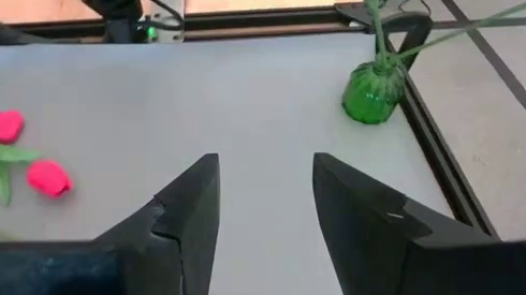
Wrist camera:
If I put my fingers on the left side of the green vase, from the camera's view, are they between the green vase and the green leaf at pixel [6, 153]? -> Yes
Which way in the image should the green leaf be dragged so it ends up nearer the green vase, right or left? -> Right
